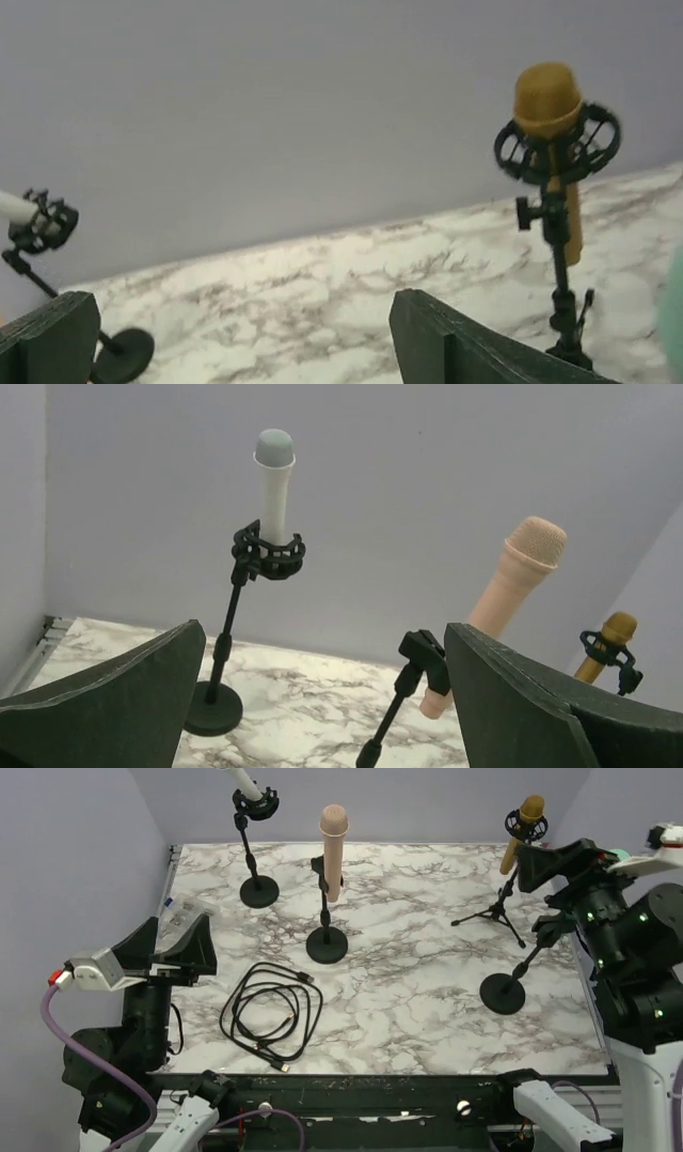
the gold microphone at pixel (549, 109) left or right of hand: Right.
